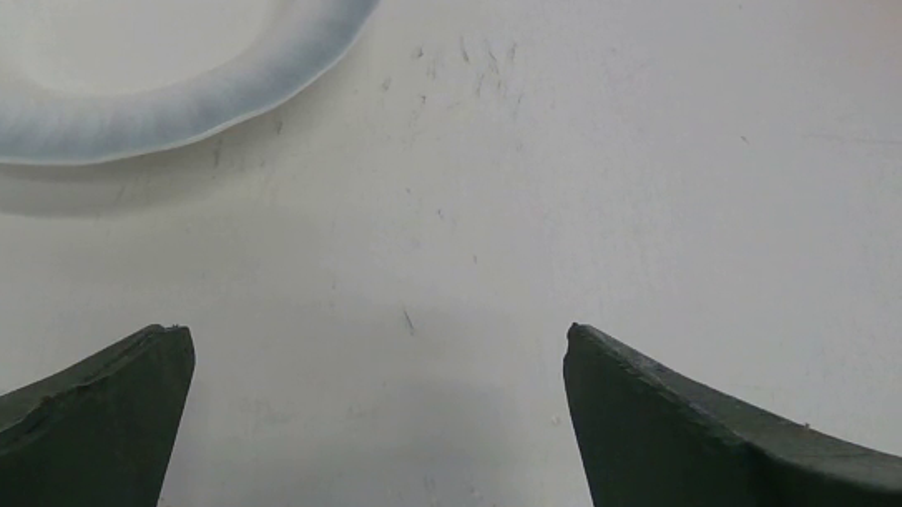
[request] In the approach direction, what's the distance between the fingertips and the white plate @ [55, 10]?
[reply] Looks like 0.164 m.
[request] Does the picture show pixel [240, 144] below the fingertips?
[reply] No.
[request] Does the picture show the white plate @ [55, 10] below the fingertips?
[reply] No.
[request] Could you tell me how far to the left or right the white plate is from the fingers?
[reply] Roughly 0.131 m to the left.
